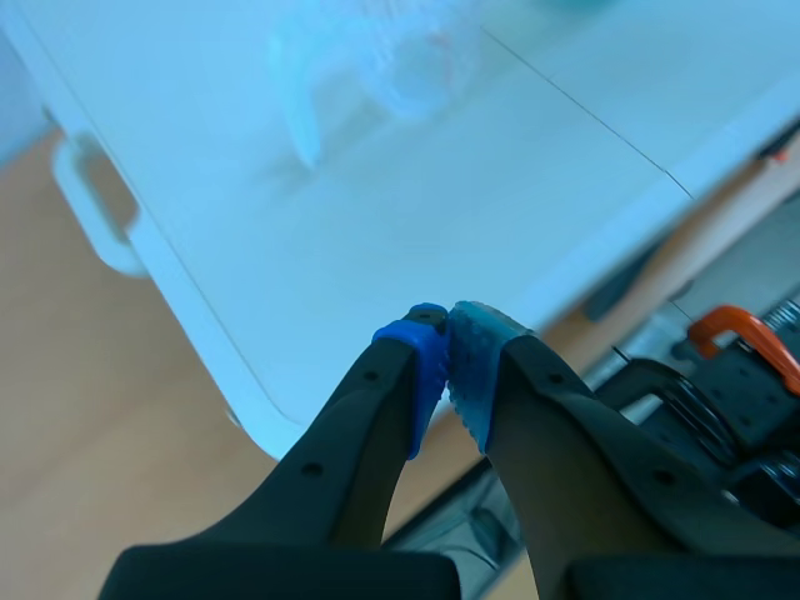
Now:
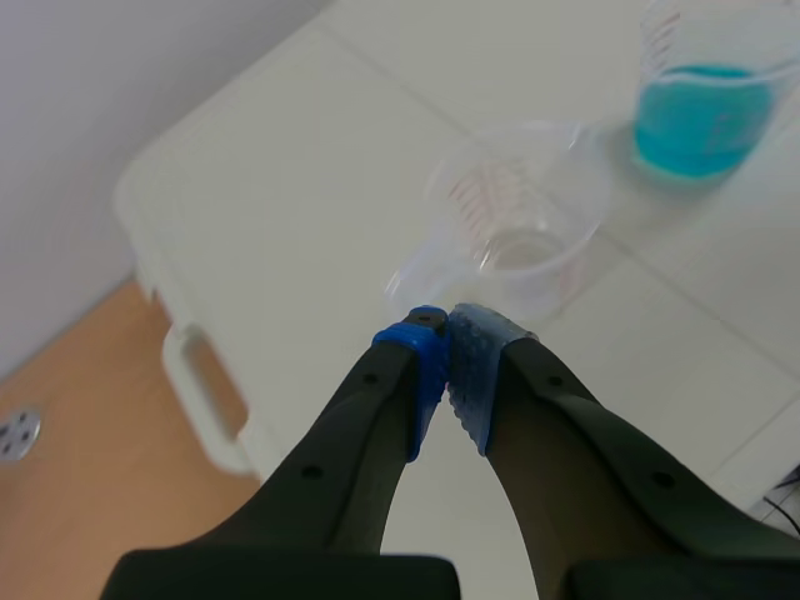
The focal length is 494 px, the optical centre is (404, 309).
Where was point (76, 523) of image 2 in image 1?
out of view
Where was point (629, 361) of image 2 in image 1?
[506, 147]
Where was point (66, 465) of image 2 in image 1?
out of view
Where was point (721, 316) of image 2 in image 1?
[595, 106]
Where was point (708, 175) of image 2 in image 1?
out of view
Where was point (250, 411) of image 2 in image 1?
[142, 211]
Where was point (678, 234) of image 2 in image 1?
[565, 34]
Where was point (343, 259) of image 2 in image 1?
[241, 68]
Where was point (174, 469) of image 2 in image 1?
[92, 329]
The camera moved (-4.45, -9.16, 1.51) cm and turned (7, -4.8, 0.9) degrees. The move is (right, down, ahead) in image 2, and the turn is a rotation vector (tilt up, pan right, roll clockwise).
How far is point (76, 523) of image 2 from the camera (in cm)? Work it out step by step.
In image 1: out of view, so can't triangulate
Estimated depth: about 58.6 cm
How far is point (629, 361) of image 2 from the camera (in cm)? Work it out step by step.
In image 1: (506, 147)
Lens distortion: small
Corrected for the turn = (506, 147) rotated by (-7, 4.8, -0.9) degrees = (544, 207)
Shift in y = 207 - 361 = -154 px
Pixels from centre = 207 - 309 = -102 px
Depth = (focal length * move down - pixels from centre * move ahead) / shift = (494 * (-9.16) - (-102) * 1.51) / (-154) = (-4525.04 - (-154.02)) / (-154) = -4371.02 / (-154) = 28.4 cm
